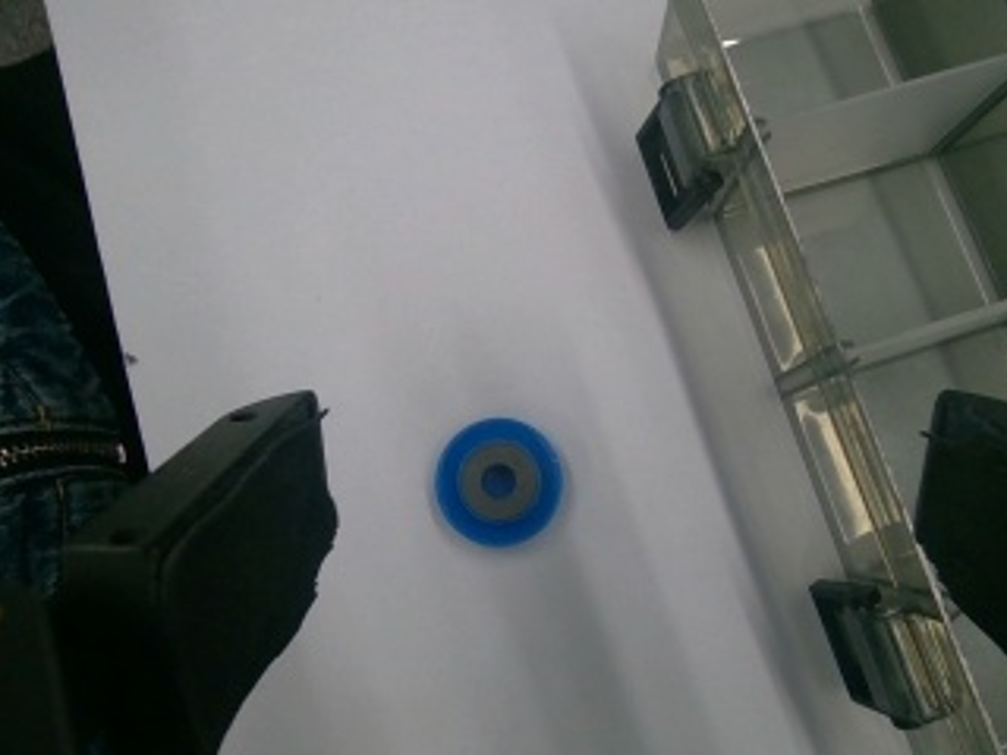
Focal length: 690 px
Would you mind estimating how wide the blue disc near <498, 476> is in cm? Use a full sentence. The width of the blue disc near <498, 476> is 2.9 centimetres.
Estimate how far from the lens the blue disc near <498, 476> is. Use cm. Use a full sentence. The distance between the lens and the blue disc near <498, 476> is 16.0 centimetres.
